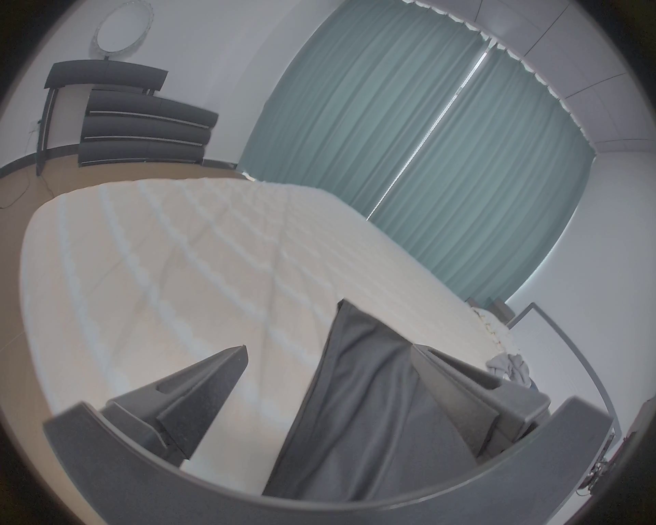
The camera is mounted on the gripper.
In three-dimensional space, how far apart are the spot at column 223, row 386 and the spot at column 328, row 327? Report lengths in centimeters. Roughly 20.2 centimeters.
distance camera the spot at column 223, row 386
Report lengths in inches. Roughly 2.7 inches.
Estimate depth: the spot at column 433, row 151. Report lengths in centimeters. Roughly 121.6 centimeters.
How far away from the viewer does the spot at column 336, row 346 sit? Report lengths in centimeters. Roughly 22.9 centimeters.
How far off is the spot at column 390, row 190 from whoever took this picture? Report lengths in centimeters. Roughly 144.3 centimeters.
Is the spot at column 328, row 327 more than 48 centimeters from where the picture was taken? No.
